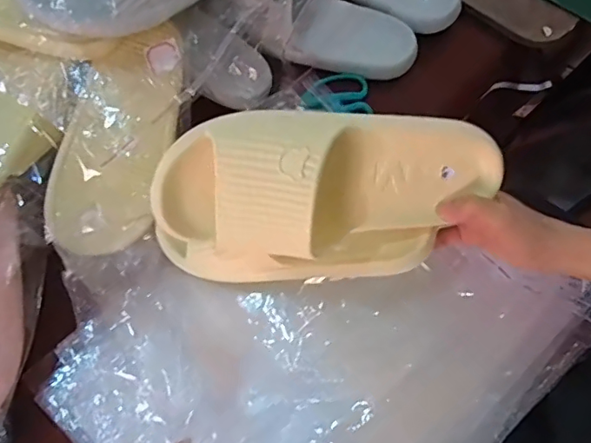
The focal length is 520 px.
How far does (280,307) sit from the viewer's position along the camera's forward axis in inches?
20.41

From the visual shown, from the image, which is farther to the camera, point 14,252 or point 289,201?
point 14,252

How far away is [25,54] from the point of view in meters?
0.52

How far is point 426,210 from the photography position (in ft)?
1.39

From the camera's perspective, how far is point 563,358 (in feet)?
1.38

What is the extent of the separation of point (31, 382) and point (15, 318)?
0.220ft

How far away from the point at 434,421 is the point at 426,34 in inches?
18.34

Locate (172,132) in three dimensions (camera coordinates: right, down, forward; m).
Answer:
(-0.126, -0.092, 0.542)

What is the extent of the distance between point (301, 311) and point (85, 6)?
1.126 ft

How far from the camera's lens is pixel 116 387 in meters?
0.49

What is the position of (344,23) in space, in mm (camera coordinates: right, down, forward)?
(63, -254, 670)

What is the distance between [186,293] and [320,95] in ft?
0.88

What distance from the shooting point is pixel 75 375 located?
0.49 meters

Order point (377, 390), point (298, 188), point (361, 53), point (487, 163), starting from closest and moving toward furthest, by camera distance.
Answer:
point (298, 188)
point (487, 163)
point (377, 390)
point (361, 53)

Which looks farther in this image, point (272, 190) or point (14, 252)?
point (14, 252)

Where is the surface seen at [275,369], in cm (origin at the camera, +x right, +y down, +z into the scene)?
(-1.9, 14.0, 50.0)

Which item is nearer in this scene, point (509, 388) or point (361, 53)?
point (509, 388)

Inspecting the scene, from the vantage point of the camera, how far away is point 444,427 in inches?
17.11

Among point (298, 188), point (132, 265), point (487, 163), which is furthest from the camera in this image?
point (132, 265)

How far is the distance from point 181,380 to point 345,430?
0.16m

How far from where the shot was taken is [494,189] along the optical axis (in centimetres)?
41.2

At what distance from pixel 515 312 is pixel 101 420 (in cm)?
38.2

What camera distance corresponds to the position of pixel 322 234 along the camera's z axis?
416 mm
